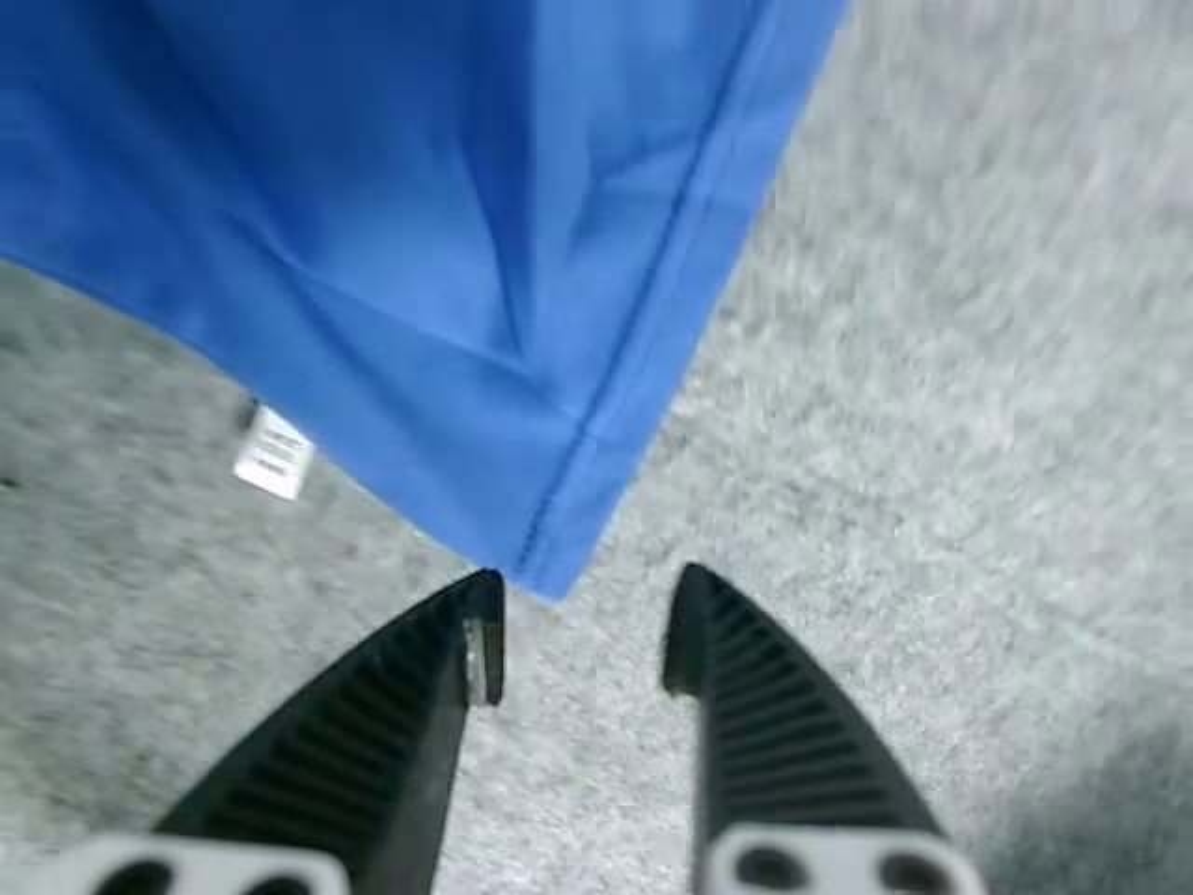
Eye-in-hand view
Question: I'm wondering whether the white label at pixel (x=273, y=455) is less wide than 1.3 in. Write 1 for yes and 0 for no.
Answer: 1

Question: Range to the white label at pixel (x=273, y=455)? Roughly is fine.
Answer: 21 cm.

